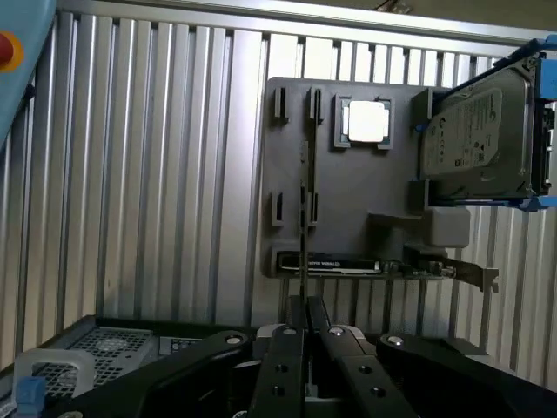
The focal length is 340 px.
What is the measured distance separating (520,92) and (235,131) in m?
0.257

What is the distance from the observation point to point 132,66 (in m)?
0.371

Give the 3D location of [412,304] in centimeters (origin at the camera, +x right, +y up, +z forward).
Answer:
(15.4, -10.5, 39.2)

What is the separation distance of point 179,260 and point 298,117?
202 mm

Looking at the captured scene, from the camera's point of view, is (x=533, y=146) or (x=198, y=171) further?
(x=198, y=171)

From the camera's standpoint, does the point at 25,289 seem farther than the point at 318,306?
Yes

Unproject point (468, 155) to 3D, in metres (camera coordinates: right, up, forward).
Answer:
(0.164, 0.049, 0.292)

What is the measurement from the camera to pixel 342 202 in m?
0.375

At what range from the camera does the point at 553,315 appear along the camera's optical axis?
1.326 ft

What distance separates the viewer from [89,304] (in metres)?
0.367

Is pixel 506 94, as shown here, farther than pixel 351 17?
No

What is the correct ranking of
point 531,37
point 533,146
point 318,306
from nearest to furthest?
point 318,306
point 533,146
point 531,37

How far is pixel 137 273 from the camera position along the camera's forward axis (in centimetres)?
37.1

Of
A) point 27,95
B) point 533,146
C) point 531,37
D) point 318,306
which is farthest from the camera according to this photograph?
point 531,37

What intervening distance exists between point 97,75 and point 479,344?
1.733ft

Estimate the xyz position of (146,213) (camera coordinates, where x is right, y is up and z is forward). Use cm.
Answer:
(-14.3, -0.1, 37.2)

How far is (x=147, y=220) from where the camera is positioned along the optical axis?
0.371m

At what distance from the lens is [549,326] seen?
40.4 centimetres

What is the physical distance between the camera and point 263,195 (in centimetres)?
37.5

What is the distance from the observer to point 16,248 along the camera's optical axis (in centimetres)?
36.0

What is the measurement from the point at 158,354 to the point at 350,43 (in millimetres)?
395

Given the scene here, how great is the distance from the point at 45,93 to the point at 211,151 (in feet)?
0.607

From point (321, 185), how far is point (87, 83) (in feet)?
0.902
